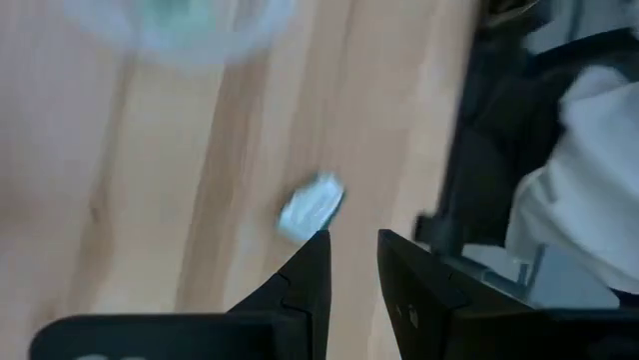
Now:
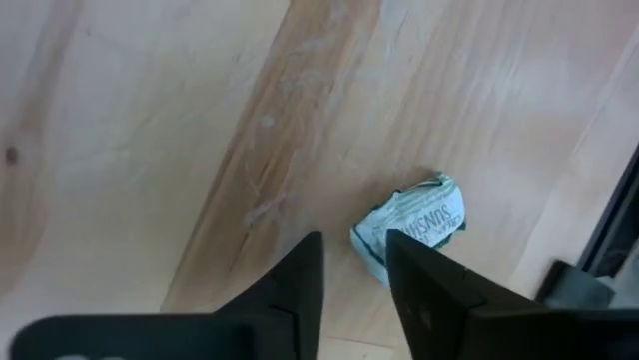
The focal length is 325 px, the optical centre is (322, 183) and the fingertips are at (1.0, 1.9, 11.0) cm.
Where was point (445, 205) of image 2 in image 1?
[327, 192]
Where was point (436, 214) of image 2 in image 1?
[321, 195]
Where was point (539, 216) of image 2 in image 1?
[396, 187]
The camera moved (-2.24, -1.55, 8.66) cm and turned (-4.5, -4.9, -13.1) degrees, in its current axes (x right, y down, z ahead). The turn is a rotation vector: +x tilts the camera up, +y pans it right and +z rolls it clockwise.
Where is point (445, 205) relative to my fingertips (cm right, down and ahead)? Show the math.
Same point in image 1: (327, 192)
Lens distortion: small
Corrected for the turn = (327, 192) rotated by (4.5, 4.9, 13.1) degrees = (355, 171)
Disparity in x = 355 − 445 = -90 px
Pixels from centre = 355 − 322 = 33 px
Depth = (focal length × move right − pixels from centre × move ahead) / disparity = (325 × (-2.24) − 33 × 8.66) / (-90) = (-728 − 285.78) / (-90) = -1013.78 / (-90) = 11.3 cm
Right of the camera = (x − centre x) × depth / focal length = (445 − 322) × 11.3 / 325 = 4.3 cm
Down from the camera = (y − centre y) × depth / focal length = (205 − 183) × 11.3 / 325 = 0.8 cm
Offset = (right, down, depth) − fingertips = (4.3, 0.8, 11.3) − (1.0, 1.9, 11.0) = (3.3, -1.1, 0.3) cm
Between the fingers? maybe
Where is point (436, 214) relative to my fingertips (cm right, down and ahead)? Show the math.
Same point in image 1: (321, 195)
Lens distortion: small
Corrected for the turn = (321, 195) rotated by (4.5, 4.9, 13.1) degrees = (349, 172)
Disparity in x = 349 − 436 = -87 px
Pixels from centre = 349 − 322 = 27 px
Depth = (focal length × move right − pixels from centre × move ahead) / disparity = (325 × (-2.24) − 27 × 8.66) / (-87) = (-728 − 233.82) / (-87) = -961.82 / (-87) = 11.1 cm
Right of the camera = (x − centre x) × depth / focal length = (436 − 322) × 11.1 / 325 = 3.9 cm
Down from the camera = (y − centre y) × depth / focal length = (214 − 183) × 11.1 / 325 = 1.1 cm
Offset = (right, down, depth) − fingertips = (3.9, 1.1, 11.1) − (1.0, 1.9, 11.0) = (2.9, -0.8, 0.1) cm
Between the fingers? maybe
